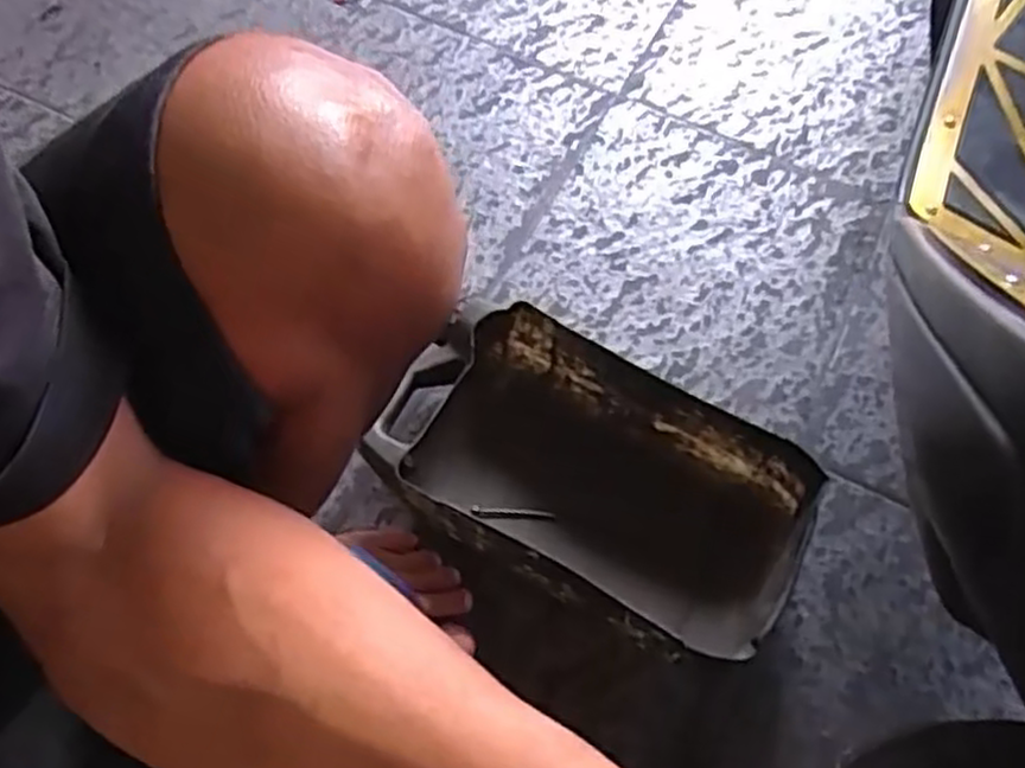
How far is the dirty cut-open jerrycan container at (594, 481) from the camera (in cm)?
63.5
